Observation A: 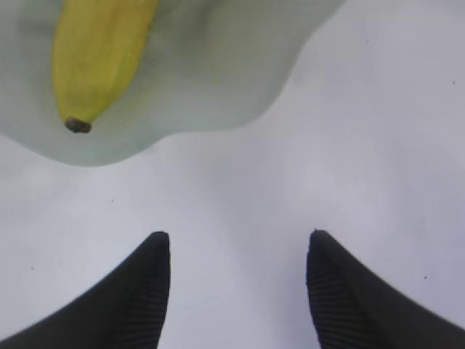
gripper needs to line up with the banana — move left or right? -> left
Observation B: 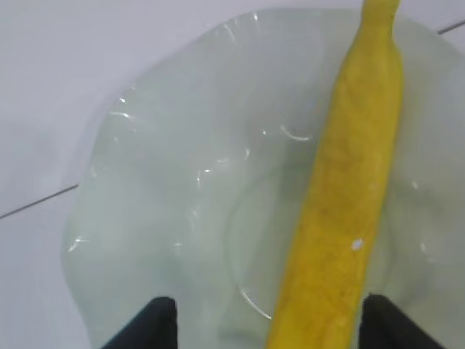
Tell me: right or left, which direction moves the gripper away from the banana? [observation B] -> left
